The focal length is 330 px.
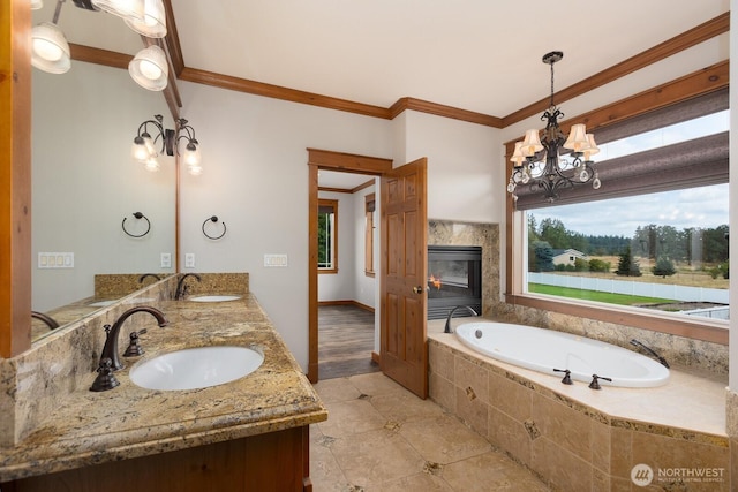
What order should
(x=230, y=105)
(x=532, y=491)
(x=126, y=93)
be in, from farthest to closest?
(x=230, y=105) > (x=532, y=491) > (x=126, y=93)

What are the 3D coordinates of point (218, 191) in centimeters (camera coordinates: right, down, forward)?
(-130, -47, 283)

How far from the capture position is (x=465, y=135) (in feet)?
11.5

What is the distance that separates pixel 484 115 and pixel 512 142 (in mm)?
414

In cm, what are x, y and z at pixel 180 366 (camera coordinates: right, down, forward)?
(-71, 46, 124)

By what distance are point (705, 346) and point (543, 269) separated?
139cm

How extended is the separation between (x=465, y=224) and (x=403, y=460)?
2416 mm

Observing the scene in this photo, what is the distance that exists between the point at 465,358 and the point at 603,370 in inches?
40.3

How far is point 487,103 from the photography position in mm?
3281

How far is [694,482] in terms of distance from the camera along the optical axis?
4.62 feet

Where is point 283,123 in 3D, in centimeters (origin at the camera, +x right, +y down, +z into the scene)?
(-80, -114, 306)

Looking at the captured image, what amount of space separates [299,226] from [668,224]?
116 inches

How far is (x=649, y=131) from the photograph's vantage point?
97.1 inches

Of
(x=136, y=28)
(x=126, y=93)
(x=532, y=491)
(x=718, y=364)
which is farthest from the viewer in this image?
(x=718, y=364)

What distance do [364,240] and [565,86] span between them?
14.9ft

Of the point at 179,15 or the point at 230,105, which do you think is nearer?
the point at 179,15

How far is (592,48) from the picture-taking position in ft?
7.82

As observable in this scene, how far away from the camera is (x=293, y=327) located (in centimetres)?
308

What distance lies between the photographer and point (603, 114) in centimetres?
271

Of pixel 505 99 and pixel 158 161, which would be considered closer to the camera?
pixel 158 161

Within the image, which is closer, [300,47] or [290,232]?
[300,47]

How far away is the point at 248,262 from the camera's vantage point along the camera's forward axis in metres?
2.93

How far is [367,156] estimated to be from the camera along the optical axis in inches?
133
